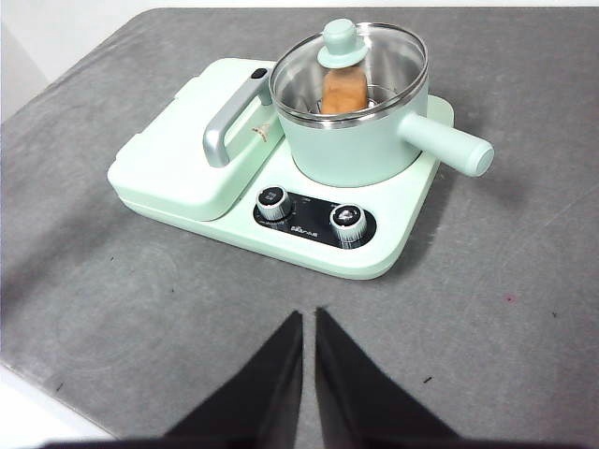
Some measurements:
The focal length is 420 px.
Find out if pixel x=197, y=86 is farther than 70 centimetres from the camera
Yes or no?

no

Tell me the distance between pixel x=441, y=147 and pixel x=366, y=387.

32 centimetres

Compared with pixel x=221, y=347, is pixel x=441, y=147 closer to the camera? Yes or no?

yes

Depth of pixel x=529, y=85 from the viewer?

56 centimetres

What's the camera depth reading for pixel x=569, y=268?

39 centimetres

